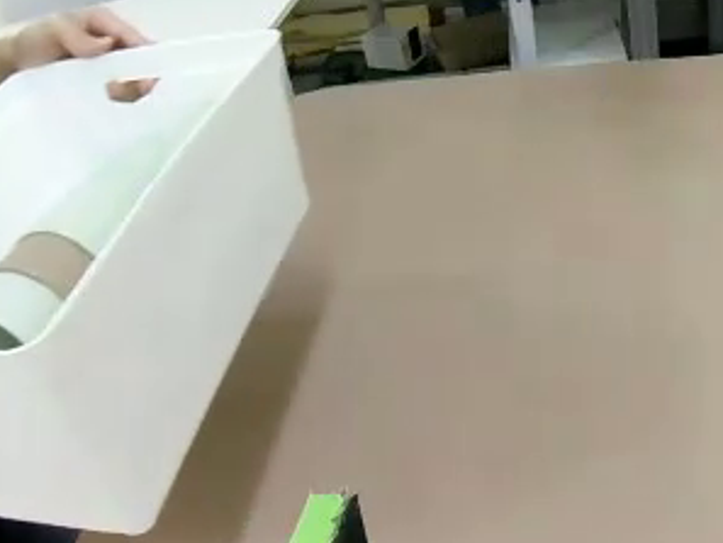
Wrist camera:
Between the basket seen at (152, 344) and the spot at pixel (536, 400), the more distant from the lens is the spot at pixel (536, 400).
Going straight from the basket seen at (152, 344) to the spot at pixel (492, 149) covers 531 millimetres.
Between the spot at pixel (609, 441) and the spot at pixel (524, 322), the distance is 143 millimetres.
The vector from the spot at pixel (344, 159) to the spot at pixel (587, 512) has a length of 536 millimetres.
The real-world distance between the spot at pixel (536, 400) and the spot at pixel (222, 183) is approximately 268 millimetres.
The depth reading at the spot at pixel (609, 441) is 573 millimetres.
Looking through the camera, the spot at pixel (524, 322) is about 688 millimetres away.
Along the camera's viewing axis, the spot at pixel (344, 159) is 964 millimetres out.
